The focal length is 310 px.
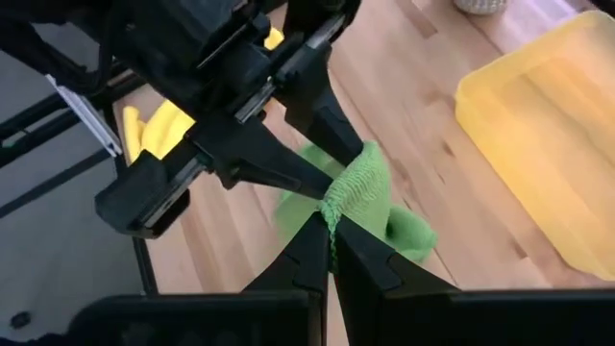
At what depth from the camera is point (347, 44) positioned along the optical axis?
50.3 centimetres

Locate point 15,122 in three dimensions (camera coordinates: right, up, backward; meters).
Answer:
(-0.545, 0.094, -0.582)

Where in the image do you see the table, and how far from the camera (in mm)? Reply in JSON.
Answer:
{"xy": [442, 207], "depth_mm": 396}

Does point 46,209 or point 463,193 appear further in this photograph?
point 46,209

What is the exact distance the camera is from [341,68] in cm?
49.2

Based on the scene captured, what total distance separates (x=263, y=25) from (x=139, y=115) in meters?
0.47

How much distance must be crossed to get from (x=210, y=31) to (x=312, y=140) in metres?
0.09

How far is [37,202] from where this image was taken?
1.61 meters

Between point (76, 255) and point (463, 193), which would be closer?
point (463, 193)

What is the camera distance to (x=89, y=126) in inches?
20.18

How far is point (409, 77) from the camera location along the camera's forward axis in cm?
45.9

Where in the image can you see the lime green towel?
(335,204)

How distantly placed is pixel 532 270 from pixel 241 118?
376 mm

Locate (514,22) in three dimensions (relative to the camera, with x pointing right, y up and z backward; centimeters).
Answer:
(30.1, 21.7, -44.8)

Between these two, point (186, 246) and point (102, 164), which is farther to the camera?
point (102, 164)

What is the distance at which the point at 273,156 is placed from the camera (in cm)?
16.3

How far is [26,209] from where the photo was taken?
160.9 cm

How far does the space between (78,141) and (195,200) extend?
1613 mm

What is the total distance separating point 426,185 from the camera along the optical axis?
40.8cm
